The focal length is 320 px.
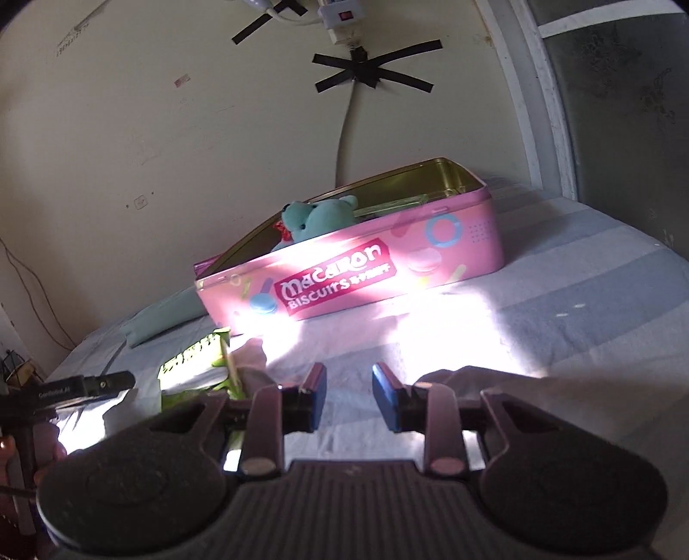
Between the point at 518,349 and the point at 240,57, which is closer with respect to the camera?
the point at 518,349

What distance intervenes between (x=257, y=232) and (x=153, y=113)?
1.128ft

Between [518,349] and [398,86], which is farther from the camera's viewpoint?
[398,86]

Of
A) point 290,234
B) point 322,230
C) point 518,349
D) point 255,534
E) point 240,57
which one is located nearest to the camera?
point 255,534

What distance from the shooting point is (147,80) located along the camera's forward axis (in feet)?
1.350

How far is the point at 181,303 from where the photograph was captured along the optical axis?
0.403m

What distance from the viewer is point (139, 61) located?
386 millimetres

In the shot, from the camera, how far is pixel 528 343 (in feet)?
0.562

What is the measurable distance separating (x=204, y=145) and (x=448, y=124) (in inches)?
17.10

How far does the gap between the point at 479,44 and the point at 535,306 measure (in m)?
0.508

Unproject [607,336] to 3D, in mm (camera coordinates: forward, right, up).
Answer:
(146, 153, -23)

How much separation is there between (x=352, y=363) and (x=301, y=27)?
0.537 metres

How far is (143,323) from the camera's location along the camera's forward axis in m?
0.409

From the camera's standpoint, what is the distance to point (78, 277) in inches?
23.89

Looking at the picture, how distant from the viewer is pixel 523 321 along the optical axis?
0.188 metres

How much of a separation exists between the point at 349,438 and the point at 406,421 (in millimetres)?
83

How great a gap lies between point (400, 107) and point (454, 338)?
43.8 centimetres

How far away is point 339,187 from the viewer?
535 millimetres

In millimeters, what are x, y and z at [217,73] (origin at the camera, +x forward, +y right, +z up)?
(425, -238, 394)

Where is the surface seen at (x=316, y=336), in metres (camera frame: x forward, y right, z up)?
(0.265, -0.030, -0.032)

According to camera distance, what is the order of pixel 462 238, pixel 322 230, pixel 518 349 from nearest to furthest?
pixel 518 349, pixel 462 238, pixel 322 230

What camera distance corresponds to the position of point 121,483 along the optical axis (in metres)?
0.042

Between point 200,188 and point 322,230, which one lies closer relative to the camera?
point 322,230
